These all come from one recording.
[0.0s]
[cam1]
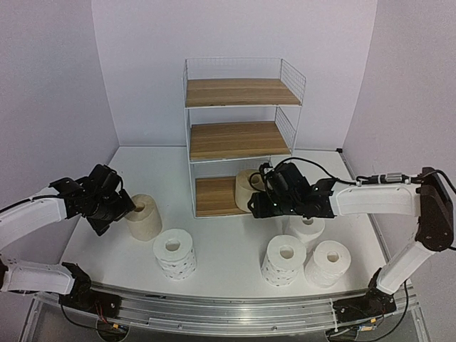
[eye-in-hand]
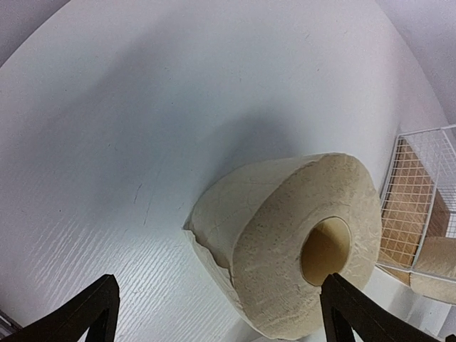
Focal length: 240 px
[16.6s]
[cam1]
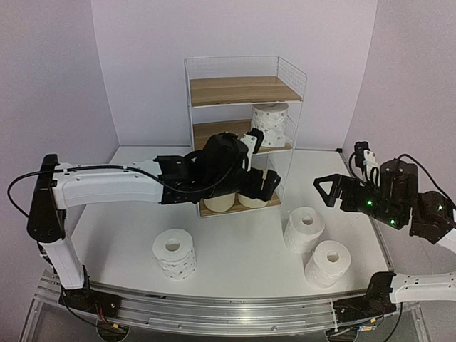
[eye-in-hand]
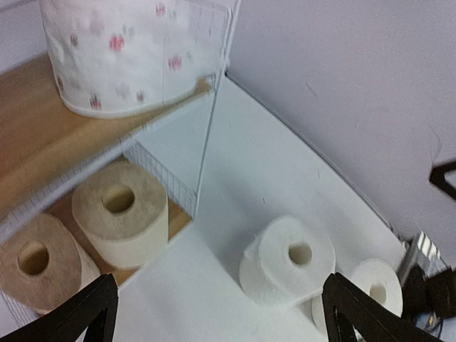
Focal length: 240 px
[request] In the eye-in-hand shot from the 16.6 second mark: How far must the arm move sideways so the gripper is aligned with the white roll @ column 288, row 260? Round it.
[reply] right: 8 cm
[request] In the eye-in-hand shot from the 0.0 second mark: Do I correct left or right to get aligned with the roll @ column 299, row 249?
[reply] right
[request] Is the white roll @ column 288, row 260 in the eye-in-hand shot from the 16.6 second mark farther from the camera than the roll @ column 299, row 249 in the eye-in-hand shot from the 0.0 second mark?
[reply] yep
